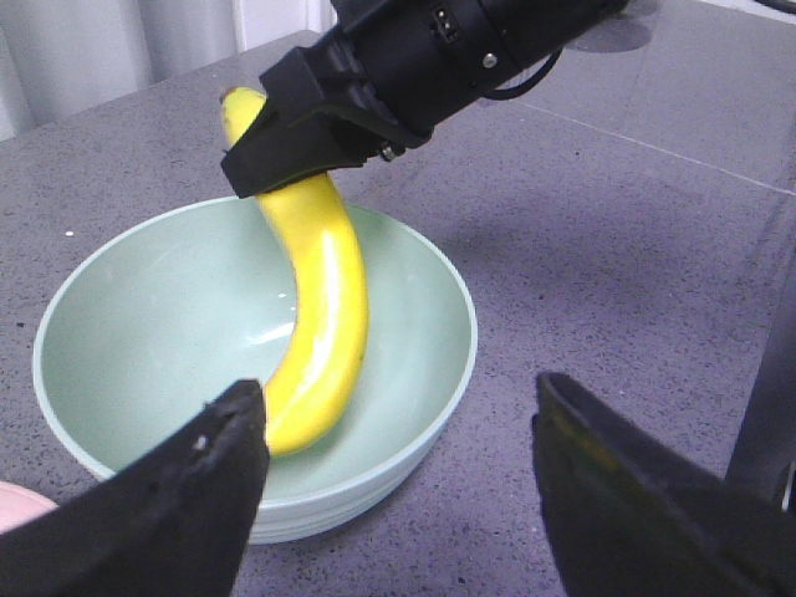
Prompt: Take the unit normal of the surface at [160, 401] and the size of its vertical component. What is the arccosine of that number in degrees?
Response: approximately 42 degrees

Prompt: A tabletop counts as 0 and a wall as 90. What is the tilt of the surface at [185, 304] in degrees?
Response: approximately 66 degrees

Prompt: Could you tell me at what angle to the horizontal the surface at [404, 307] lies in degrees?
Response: approximately 67 degrees

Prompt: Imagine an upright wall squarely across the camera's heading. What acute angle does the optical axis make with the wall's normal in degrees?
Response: approximately 43 degrees

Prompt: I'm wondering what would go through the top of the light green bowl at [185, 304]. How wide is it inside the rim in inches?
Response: approximately 7.2 inches

